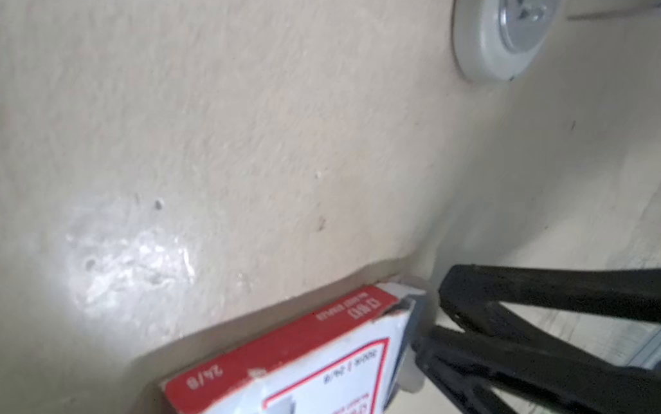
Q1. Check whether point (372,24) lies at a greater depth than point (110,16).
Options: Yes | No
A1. Yes

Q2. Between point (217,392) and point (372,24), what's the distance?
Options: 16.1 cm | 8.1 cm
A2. 8.1 cm

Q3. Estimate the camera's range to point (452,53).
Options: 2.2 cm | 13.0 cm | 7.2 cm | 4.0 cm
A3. 13.0 cm

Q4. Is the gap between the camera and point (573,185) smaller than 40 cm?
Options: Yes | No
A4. Yes

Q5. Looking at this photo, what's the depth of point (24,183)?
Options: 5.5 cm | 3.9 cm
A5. 5.5 cm

